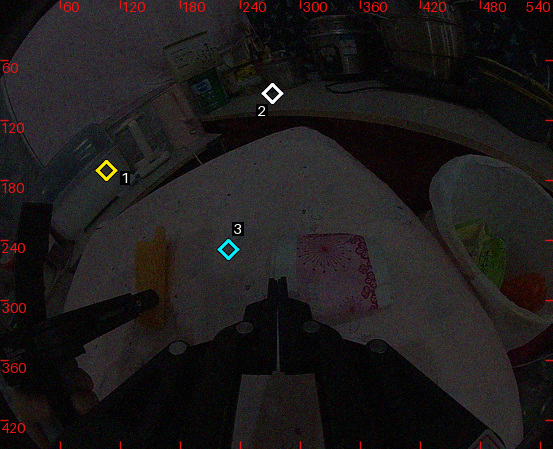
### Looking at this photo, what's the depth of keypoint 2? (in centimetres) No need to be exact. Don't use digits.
sixty-seven centimetres

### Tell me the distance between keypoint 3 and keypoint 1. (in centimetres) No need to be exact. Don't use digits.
sixty-five centimetres

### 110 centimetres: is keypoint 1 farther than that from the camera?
no

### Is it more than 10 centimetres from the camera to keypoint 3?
yes

